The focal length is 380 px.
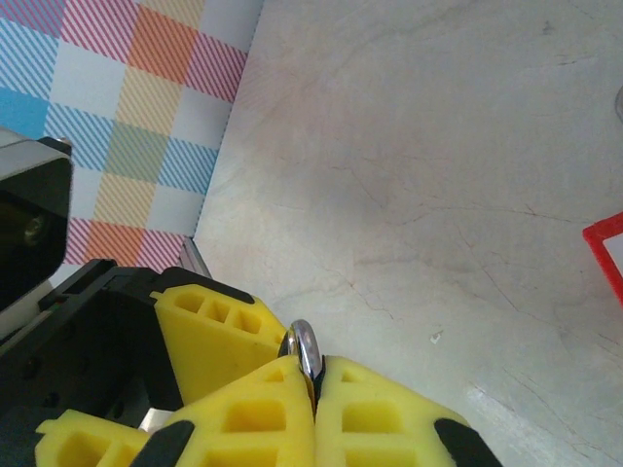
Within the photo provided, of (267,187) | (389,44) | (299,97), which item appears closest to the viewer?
(389,44)

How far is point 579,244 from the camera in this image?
0.589 feet

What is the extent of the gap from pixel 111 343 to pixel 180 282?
3.4 centimetres

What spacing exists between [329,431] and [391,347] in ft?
0.712

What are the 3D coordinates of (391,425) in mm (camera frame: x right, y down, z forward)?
(15, 35, 69)

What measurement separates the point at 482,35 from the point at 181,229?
23.76 inches

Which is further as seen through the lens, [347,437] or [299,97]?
[299,97]

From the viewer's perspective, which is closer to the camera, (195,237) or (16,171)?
(16,171)

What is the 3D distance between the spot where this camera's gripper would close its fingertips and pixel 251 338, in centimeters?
5.0

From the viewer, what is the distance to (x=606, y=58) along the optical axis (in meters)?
0.183

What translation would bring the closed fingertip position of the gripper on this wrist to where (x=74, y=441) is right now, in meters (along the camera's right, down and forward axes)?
(-0.059, 0.016, 0.000)

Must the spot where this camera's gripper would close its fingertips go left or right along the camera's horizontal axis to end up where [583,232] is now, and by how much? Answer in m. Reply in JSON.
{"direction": "right", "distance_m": 0.116}

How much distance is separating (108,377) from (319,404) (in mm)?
111

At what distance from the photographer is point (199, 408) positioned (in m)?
0.067

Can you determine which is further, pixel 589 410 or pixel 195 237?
pixel 195 237

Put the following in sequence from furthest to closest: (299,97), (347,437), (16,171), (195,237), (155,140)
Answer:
1. (195,237)
2. (155,140)
3. (299,97)
4. (16,171)
5. (347,437)

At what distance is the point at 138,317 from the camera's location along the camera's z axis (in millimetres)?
142

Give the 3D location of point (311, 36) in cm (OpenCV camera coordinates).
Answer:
(0.6, -22.8, 43.7)

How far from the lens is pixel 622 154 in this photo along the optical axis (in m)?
0.171

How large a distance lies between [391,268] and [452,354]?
7.4 cm

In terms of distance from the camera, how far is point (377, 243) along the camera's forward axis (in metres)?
0.294

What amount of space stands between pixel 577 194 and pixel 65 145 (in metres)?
0.216

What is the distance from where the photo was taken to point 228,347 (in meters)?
0.139

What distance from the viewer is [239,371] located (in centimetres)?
14.2

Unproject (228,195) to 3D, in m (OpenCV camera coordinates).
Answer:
(-0.119, -0.060, 0.578)

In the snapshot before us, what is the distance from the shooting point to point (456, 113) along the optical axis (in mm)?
252

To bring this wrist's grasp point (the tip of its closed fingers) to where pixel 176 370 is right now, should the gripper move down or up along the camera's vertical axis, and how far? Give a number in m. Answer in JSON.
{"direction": "down", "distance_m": 0.019}
